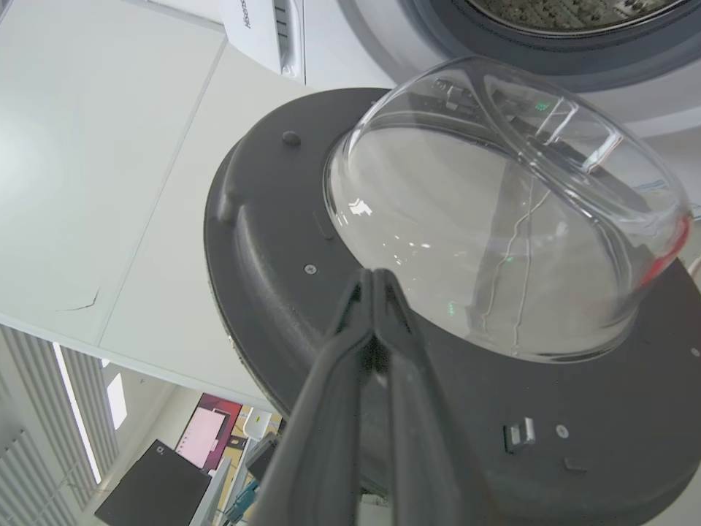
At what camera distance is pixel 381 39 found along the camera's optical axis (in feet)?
1.381

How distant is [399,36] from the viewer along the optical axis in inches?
16.24

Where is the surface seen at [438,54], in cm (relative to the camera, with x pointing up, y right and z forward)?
(24.2, 10.1, 40.7)

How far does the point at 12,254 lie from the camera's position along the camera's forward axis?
0.973 metres

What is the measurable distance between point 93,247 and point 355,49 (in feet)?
2.902

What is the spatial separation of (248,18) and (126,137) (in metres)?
0.733

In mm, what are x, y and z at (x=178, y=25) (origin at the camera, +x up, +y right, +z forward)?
(705, -510, 1062)

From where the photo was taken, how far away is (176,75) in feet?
3.428

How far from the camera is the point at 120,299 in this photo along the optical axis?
95.0 centimetres

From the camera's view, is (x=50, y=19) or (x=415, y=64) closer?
(x=415, y=64)

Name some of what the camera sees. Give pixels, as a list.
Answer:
- washing machine door [458, 220]

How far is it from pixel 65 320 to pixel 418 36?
3.489 ft

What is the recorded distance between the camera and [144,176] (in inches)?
39.40

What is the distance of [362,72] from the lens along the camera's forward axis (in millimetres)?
502

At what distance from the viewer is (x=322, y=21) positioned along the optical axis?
0.439 meters

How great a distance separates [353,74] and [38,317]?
3.330 ft
